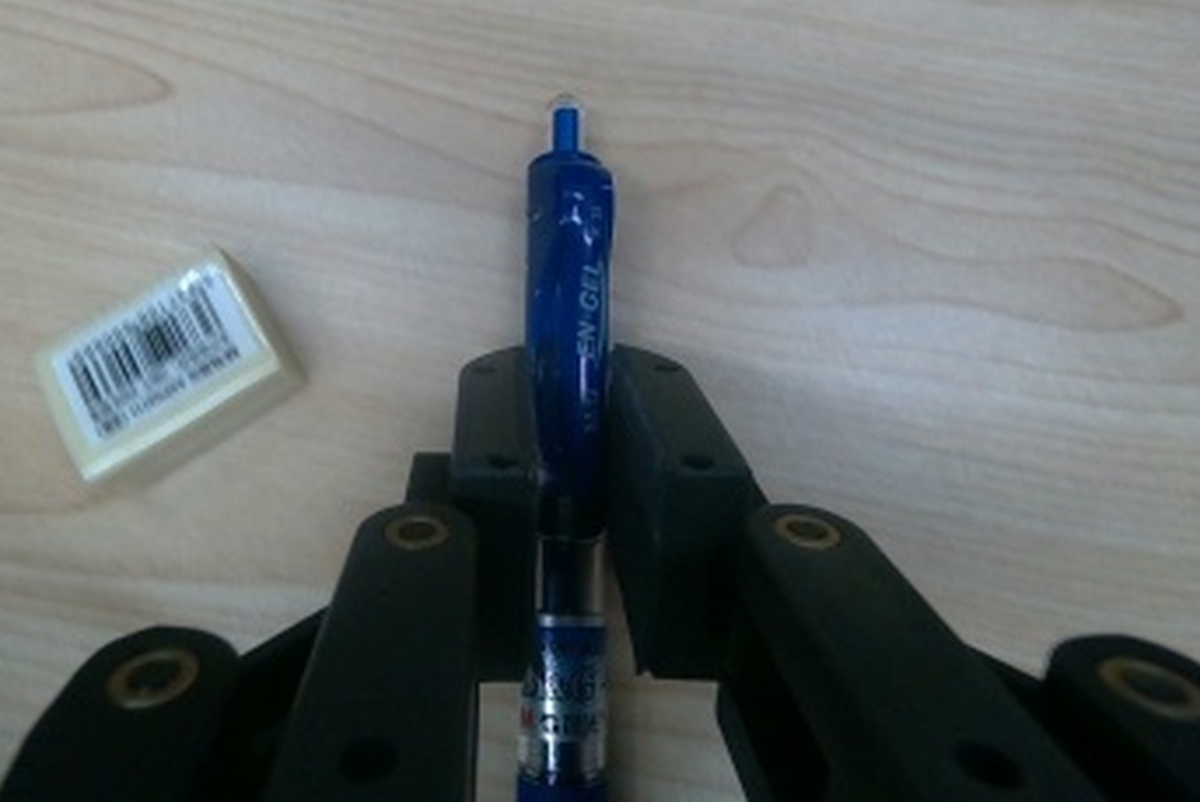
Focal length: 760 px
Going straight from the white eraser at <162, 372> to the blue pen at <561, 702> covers 7.0 cm.
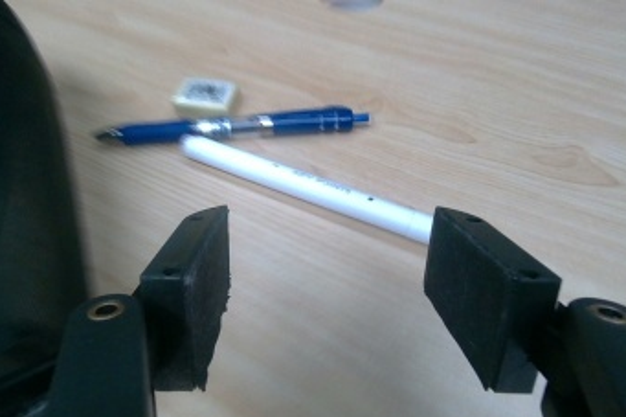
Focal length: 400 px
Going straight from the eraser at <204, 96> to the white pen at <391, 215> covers 12.2 cm.
